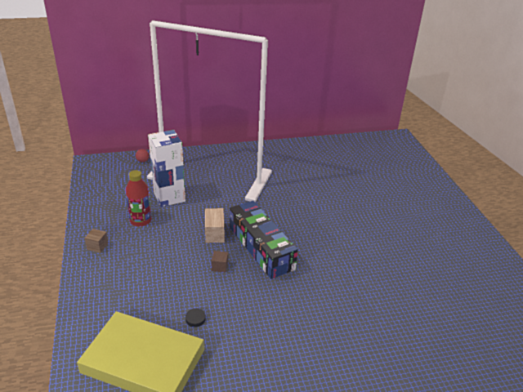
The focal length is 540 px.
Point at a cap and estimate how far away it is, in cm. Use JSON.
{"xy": [195, 318], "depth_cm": 114.0}
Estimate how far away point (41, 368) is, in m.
2.048
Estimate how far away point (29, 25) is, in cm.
502.7
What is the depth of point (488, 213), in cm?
294.5
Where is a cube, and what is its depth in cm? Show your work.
Location: (220, 261)
Opposite edges: (218, 271), (220, 251)
Size in pixels = √((220 - 218)² + (271 - 251)²) = 20 px
Actual size ≈ 4.8 cm
Distance from the camera = focal length · actual size / size in pixels = 540 · 4.8 / 20 = 129.6 cm
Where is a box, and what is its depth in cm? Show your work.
Location: (167, 167)
Opposite edges: (164, 131), (171, 204)
Size in pixels = √((171 - 164)² + (204 - 131)²) = 73 px
Actual size ≈ 20.0 cm
Distance from the camera = focal length · actual size / size in pixels = 540 · 20.0 / 73 = 147.9 cm
